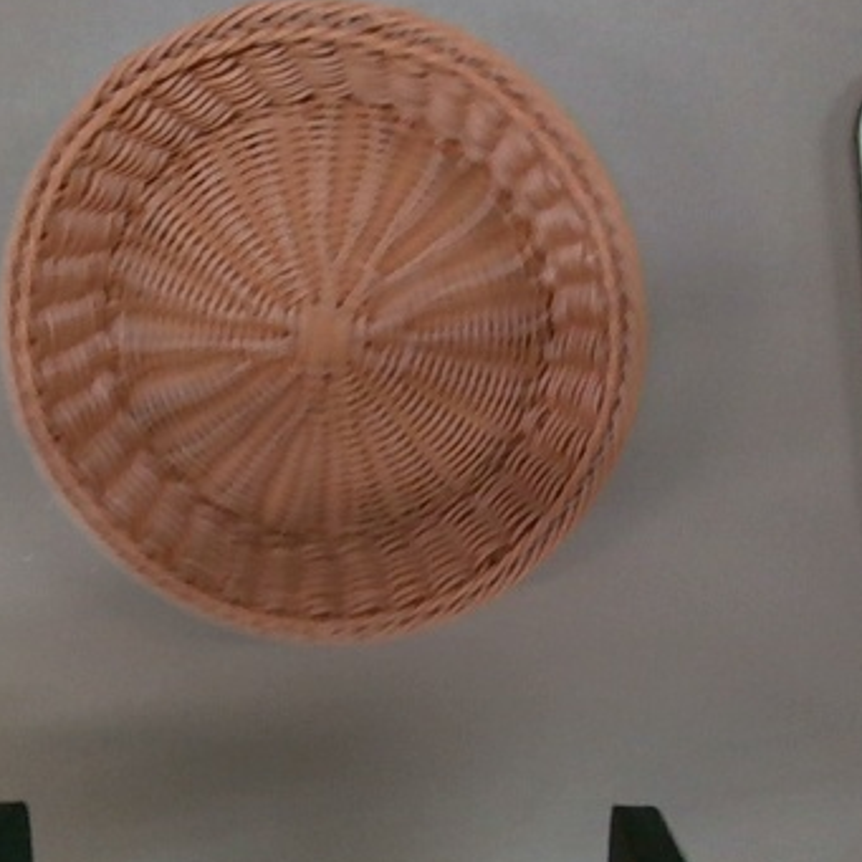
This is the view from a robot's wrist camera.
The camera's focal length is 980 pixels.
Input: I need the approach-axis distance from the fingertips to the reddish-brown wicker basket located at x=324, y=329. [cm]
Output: Roughly 34 centimeters
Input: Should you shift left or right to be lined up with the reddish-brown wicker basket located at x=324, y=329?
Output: Left
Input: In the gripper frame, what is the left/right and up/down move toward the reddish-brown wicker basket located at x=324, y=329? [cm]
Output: Left 2 centimeters; up 8 centimeters
